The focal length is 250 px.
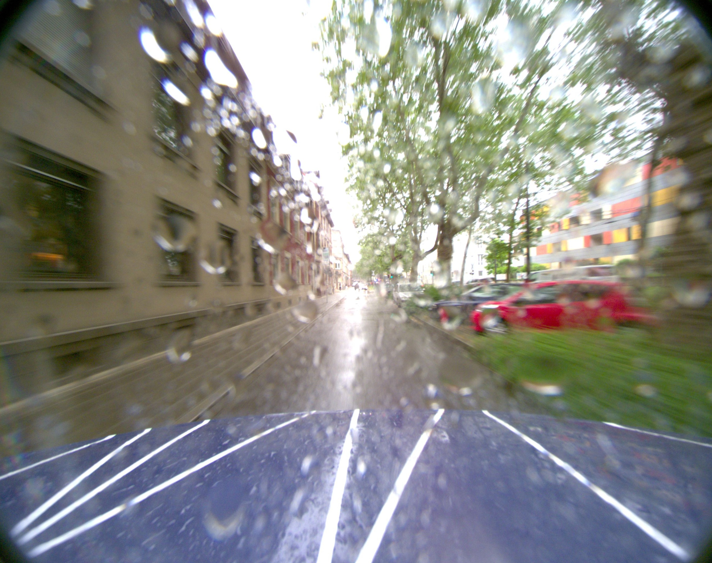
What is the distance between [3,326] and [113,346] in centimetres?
147

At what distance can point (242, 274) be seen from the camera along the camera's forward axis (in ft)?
31.5

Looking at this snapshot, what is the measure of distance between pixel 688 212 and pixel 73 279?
8692mm

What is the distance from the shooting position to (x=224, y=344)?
271 inches

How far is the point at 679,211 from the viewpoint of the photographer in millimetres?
3004

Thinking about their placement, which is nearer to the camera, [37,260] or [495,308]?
[37,260]

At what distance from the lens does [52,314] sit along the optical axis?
11.9 ft

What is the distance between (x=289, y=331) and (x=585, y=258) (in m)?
31.7

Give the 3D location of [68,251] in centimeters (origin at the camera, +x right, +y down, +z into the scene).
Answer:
(-479, -53, 414)

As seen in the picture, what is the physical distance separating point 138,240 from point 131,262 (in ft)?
1.63

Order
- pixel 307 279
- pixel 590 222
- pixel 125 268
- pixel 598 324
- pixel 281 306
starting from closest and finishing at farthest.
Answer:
pixel 125 268, pixel 598 324, pixel 281 306, pixel 307 279, pixel 590 222

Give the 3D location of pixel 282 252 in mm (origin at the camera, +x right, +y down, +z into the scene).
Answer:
(-4374, -1844, 14564)

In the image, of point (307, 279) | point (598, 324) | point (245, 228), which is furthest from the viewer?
point (307, 279)

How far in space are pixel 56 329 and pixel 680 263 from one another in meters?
8.42

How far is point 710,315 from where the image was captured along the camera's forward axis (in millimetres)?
2837

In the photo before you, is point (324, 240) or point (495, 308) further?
point (324, 240)

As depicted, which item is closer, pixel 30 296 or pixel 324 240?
pixel 30 296

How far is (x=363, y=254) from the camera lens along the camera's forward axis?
70.1 meters

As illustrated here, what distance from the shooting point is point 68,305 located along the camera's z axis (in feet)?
12.7

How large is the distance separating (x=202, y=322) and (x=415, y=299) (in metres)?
8.73

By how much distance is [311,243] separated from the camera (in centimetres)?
2413

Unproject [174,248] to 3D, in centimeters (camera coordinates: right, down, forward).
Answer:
(-477, -94, 653)

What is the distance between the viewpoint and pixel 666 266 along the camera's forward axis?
3.22m
